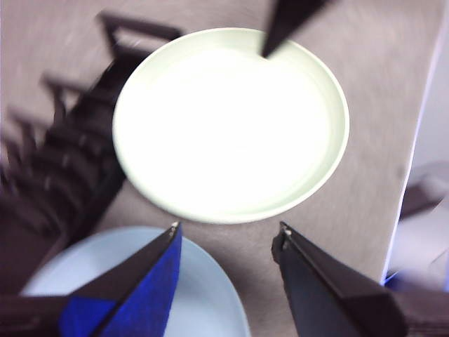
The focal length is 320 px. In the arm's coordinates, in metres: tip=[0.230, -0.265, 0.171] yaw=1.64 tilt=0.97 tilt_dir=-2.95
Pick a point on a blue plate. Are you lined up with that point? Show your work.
Blue plate: at (203, 298)
Where the gripper would land if it went straight down: (266, 309)
Gap right in the picture: about -0.051 m
Gap up in the picture: about 0.011 m
Picture right, in the arm's axes = (cos(yaw), sin(yaw)) = (cos(1.64), sin(1.64)) = (-0.069, 0.998)
Picture up, in the arm's axes = (-sin(yaw), cos(yaw)) = (-0.998, -0.069)
Move = gap right * picture right + gap up * picture up = -0.051 * (-0.069, 0.998) + 0.011 * (-0.998, -0.069) = (-0.007, -0.052) m
Target = tip + move = (0.230, -0.265) + (-0.007, -0.052) = (0.223, -0.317) m
Distance to move = sqrt((-0.007)^2 + (-0.052)^2) = 0.052 m
Lined up (within 0.02 m)? 0.052 >= 0.02, so no
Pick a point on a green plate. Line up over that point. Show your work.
Green plate: at (231, 123)
Where the gripper would land if it went straight down: (266, 309)
Gap right in the picture: about -0.017 m
Gap up in the picture: about 0.162 m
Picture right, in the arm's axes = (cos(yaw), sin(yaw)) = (cos(1.64), sin(1.64)) = (-0.069, 0.998)
Picture up, in the arm's axes = (-sin(yaw), cos(yaw)) = (-0.998, -0.069)
Move = gap right * picture right + gap up * picture up = -0.017 * (-0.069, 0.998) + 0.162 * (-0.998, -0.069) = (-0.161, -0.028) m
Target = tip + move = (0.230, -0.265) + (-0.161, -0.028) = (0.069, -0.293) m
Distance to move = sqrt((-0.161)^2 + (-0.028)^2) = 0.163 m
Lined up to begin with (within 0.02 m)? 0.163 >= 0.02, so no
